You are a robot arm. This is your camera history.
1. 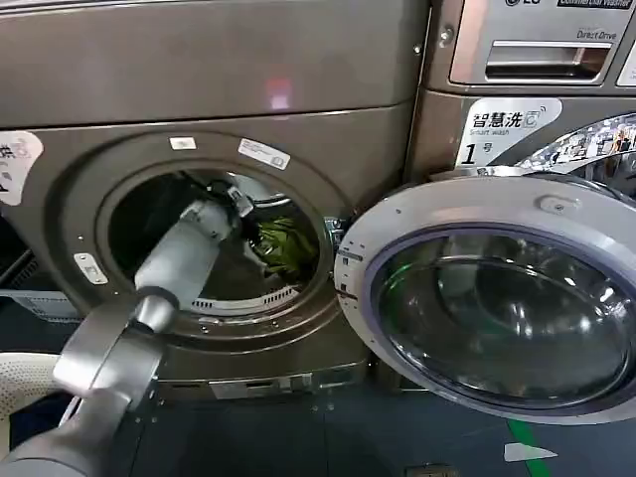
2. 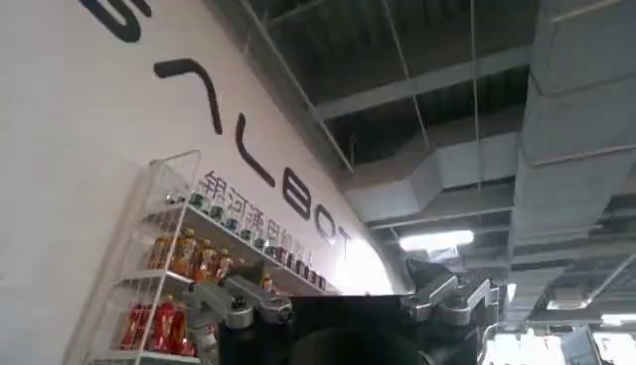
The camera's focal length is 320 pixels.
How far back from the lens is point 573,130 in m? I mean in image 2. 2.01 metres
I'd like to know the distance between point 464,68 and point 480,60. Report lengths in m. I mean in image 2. 0.10 metres
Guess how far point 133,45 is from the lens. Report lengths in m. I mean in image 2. 1.29 metres
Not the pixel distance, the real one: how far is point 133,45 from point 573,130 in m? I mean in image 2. 2.49 metres
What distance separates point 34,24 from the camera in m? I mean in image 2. 0.99 metres
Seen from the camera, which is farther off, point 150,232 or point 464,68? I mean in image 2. point 464,68
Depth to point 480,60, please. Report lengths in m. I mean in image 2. 2.02 metres
